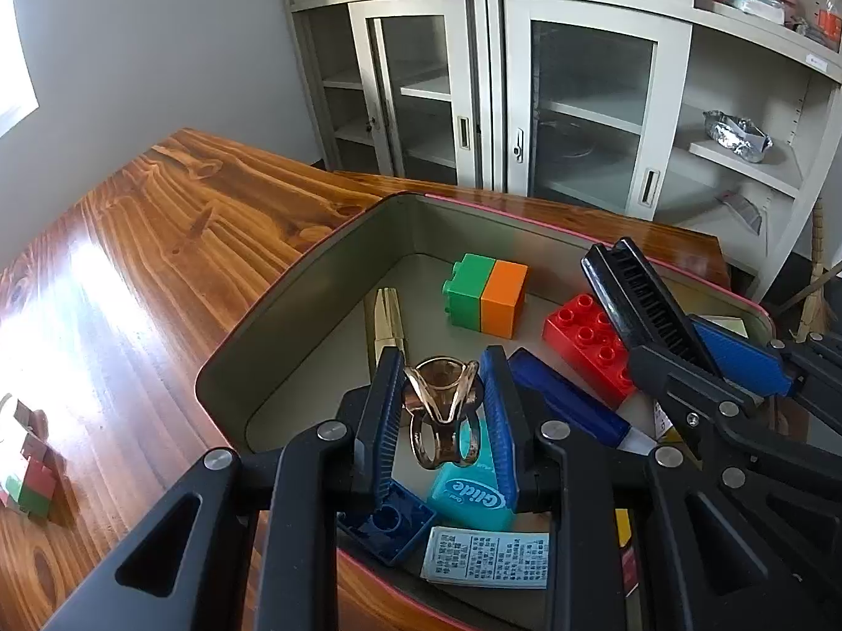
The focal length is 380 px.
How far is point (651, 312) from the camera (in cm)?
13.3
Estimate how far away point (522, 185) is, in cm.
105.6
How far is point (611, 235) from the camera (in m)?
0.74
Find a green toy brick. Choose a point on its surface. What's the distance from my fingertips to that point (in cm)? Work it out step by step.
Where the fingertips would meet: at (437, 359), depth ≈ 13.1 cm
Green toy brick: at (470, 274), depth ≈ 21.5 cm
Forward = object depth - fingertip depth = 21.5 - 13.1 = 8.4 cm
Right of the fingertips ≈ 1.8 cm
Down from the fingertips ≈ -2.6 cm
Straight-line distance = √(forward² + right² + down²) = √(8.4² + 1.8² + (-2.6)²) = 9.0 cm
